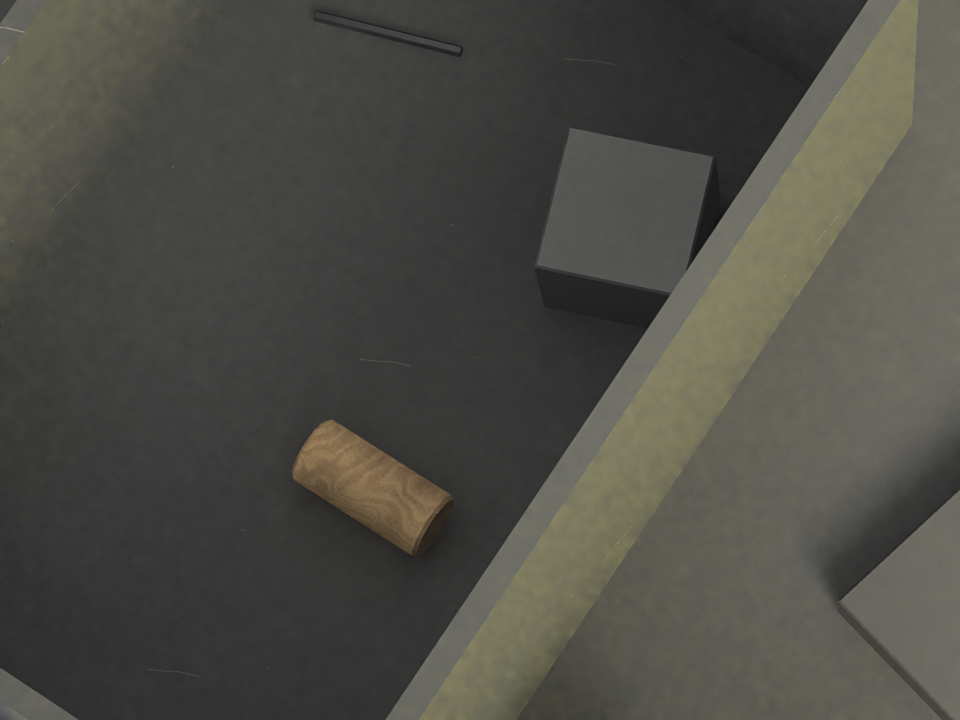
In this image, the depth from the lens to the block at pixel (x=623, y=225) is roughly 1.50 metres.
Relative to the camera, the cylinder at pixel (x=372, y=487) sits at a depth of 1.51 metres.
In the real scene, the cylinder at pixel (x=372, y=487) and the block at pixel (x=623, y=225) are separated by 0.13 metres, point to point.
